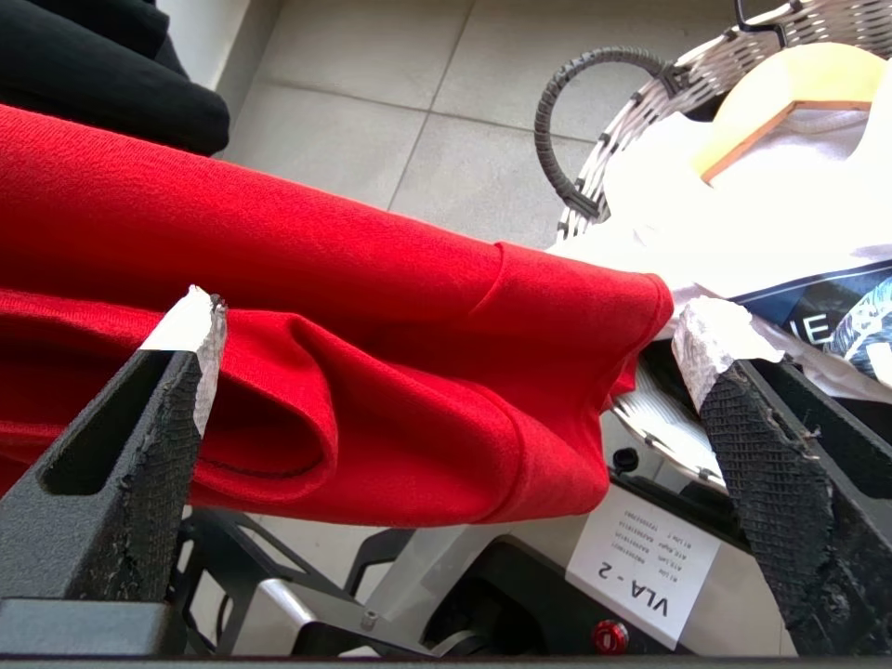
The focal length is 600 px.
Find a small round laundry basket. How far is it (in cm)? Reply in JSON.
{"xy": [701, 77], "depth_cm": 48.5}
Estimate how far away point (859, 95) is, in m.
0.388
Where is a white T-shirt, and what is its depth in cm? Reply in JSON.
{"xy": [836, 233], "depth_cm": 38.3}
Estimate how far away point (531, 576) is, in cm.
57.6
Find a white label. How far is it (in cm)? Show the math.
Pixel: (643, 556)
Edge pixels: (616, 612), (668, 513)
Apparent size = √((668 − 616)² + (612 − 513)²) = 112 px
Actual size ≈ 9.9 cm
Depth = focal length × actual size / apparent size = 600 × 9.9 / 112 = 53.0 cm
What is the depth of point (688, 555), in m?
0.494
